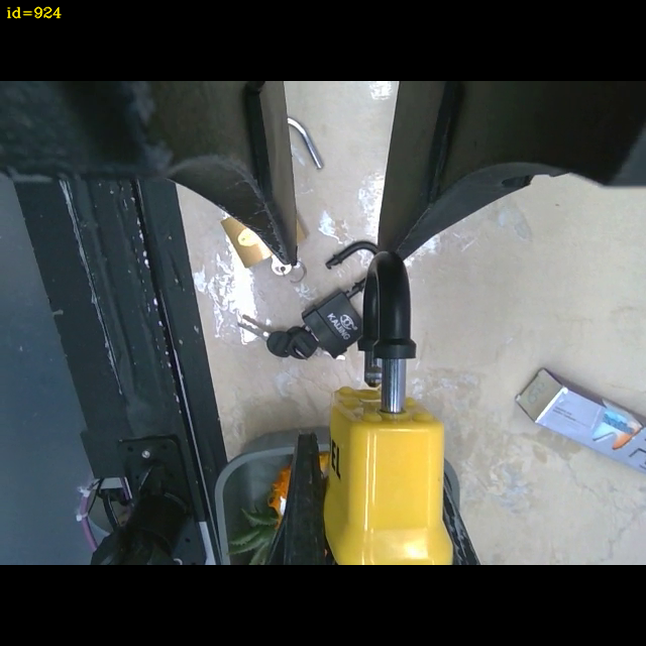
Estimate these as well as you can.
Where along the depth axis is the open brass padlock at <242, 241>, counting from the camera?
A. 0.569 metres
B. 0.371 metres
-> B.
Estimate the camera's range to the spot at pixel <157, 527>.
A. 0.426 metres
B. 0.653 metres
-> A.
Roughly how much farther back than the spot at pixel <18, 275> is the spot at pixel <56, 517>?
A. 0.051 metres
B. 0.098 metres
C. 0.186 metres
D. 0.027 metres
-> B.
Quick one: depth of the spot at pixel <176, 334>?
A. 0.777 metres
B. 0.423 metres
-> B.
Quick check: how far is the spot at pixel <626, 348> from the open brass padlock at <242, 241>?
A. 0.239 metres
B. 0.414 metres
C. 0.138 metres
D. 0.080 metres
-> B.
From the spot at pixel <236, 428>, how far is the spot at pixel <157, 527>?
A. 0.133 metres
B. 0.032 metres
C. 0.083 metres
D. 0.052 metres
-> A.
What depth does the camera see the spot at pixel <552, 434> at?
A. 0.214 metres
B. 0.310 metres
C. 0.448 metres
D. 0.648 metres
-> C.
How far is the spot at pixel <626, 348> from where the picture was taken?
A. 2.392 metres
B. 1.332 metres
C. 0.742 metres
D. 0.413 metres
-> D.
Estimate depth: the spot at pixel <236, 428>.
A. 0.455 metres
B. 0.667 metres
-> A.
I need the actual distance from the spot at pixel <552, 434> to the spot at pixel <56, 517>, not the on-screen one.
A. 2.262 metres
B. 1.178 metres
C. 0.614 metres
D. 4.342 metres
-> C.
